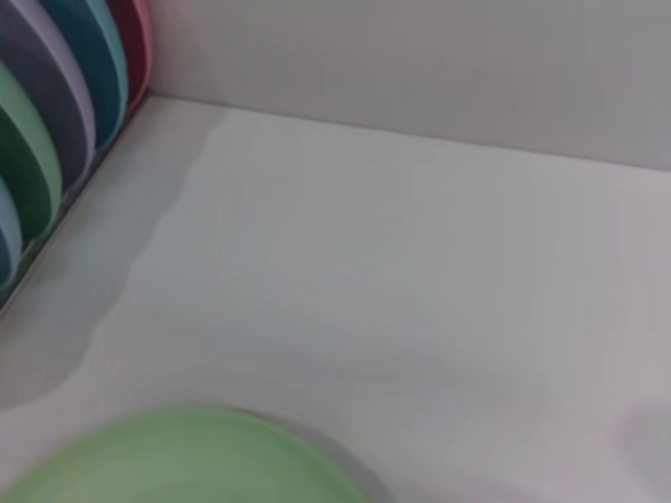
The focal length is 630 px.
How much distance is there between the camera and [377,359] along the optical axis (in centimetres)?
30.2

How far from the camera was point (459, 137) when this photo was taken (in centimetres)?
37.5

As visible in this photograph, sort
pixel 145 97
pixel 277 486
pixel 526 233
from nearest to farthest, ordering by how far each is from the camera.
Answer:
pixel 277 486, pixel 526 233, pixel 145 97

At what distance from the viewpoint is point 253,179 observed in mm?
381

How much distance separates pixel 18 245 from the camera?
29.6cm

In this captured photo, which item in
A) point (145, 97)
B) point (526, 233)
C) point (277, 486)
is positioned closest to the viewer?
point (277, 486)

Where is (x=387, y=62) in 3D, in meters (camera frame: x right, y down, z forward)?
(0.024, -0.104, 0.346)

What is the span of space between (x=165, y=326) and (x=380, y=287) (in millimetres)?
112

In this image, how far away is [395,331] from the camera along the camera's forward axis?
310 mm

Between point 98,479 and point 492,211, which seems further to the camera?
point 492,211

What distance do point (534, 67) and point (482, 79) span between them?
0.089 ft

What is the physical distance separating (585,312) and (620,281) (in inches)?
1.01

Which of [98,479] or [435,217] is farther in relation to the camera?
[435,217]

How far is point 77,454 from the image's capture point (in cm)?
28.9

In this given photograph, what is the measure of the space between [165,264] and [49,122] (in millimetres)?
92

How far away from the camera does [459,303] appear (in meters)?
0.315

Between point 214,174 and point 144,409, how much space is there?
5.87 inches

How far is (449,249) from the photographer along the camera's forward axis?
334mm

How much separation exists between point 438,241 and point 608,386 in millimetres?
108

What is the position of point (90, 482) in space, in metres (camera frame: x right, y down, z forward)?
(-0.109, 0.100, 0.278)

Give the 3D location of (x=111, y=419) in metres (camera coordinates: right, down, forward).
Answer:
(-0.109, 0.079, 0.302)

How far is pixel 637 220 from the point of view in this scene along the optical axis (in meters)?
0.331

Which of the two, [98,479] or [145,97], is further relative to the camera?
[145,97]
